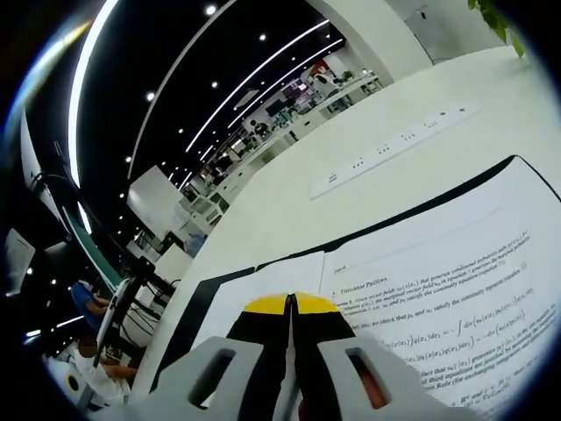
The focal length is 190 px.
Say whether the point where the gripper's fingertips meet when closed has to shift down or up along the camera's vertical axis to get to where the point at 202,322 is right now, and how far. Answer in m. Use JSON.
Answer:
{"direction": "down", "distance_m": 0.093}

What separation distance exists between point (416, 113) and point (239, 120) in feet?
20.127

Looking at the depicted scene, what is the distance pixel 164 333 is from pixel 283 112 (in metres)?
5.653

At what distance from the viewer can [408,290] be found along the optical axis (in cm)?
8.1

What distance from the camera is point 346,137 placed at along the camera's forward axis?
0.386 m

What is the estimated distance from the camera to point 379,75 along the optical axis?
1.832 m

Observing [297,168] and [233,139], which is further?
[233,139]

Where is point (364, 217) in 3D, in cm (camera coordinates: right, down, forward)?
(7.2, 0.3, 16.4)

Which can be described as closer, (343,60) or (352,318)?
(352,318)

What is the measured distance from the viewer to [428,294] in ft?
0.228

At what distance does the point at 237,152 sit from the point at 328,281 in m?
5.697

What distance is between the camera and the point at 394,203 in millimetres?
148

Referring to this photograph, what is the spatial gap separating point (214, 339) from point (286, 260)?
14.4 centimetres

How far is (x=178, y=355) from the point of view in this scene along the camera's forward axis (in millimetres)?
182

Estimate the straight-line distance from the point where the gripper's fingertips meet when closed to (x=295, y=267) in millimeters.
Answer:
47

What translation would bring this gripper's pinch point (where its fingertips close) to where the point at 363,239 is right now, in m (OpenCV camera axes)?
(0.056, -0.043, 0.012)

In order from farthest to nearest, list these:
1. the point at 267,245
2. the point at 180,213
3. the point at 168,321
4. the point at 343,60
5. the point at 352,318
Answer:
the point at 343,60, the point at 180,213, the point at 168,321, the point at 267,245, the point at 352,318

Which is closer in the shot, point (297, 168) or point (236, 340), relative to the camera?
point (236, 340)

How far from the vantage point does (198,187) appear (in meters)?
4.936

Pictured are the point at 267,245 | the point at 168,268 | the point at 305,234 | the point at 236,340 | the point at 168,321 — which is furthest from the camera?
the point at 168,268

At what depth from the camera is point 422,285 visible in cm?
7.6

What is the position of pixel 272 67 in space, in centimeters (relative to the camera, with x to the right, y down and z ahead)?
(-50.6, -490.9, 475.1)

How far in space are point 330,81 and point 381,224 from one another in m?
4.397

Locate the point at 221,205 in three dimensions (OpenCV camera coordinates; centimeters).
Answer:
(-110.4, -15.8, 296.9)

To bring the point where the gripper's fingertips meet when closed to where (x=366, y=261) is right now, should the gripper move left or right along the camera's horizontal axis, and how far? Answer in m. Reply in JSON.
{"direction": "right", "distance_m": 0.052}

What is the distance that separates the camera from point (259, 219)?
14.59 inches

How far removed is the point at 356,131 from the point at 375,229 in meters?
0.319
